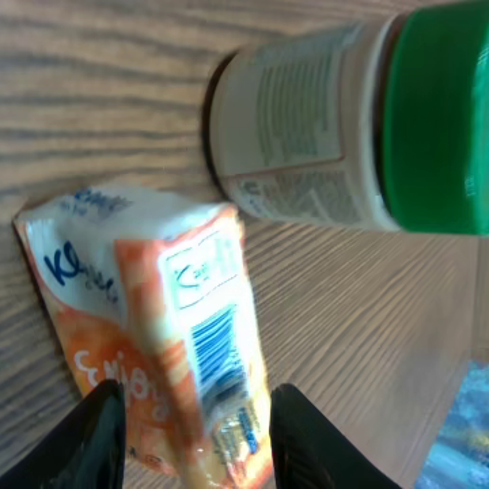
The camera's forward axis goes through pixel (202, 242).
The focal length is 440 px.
Find the displacement vector from the gripper fingertips to the green-lidded jar, in centimeters, with components along the camera axes, x right, y up, z backward. -> 4.3, 6.6, -2.3
Work out the vector from the gripper's fingertips to the orange Kleenex tissue pack, giving x, y, z in centimeters along the camera axes x right, y up, z backward. -> -1.2, 3.3, 1.7
